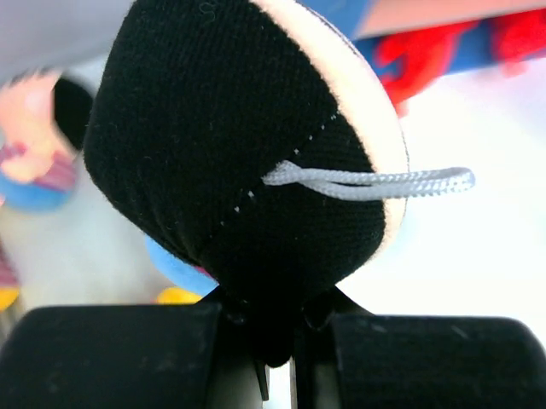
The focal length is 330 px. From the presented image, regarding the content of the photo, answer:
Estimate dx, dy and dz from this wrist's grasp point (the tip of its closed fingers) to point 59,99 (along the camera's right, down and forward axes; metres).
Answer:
(-0.236, -0.133, 0.206)

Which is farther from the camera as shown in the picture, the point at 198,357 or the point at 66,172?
the point at 66,172

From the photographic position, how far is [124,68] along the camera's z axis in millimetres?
75

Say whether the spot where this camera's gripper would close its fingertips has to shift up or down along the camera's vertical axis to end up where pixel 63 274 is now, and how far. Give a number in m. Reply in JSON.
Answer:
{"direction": "down", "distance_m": 0.068}

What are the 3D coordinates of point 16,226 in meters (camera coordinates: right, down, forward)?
(-0.329, 0.027, 0.415)

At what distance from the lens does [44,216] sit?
0.42 meters

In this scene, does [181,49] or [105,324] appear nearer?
[105,324]

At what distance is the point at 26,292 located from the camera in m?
0.40

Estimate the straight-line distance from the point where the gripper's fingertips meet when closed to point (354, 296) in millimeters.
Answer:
320

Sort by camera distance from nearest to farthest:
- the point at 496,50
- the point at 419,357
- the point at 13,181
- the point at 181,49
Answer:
the point at 419,357, the point at 181,49, the point at 13,181, the point at 496,50

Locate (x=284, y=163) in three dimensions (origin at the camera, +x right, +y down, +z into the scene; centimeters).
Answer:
(0.1, -0.9, 7.0)

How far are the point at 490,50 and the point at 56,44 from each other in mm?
617

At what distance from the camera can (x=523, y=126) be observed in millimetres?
494

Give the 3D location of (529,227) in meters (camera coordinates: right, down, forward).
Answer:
(0.359, 0.033, 0.470)

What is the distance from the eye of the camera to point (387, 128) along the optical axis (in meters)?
0.08

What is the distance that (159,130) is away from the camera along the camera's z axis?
0.241 ft

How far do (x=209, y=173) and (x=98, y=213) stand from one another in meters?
0.41

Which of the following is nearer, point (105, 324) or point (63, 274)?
point (105, 324)

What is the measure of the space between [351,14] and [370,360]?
1.195 feet

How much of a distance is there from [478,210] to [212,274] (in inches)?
19.30

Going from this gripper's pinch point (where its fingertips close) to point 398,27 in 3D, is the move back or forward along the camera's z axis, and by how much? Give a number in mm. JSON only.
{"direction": "forward", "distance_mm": 199}

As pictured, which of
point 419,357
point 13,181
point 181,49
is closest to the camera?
point 419,357

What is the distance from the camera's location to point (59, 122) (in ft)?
1.18

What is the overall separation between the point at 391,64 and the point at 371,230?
0.45m

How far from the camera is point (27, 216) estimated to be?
418 mm

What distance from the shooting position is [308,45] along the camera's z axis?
7.0cm

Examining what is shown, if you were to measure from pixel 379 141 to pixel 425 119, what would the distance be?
46.1 cm
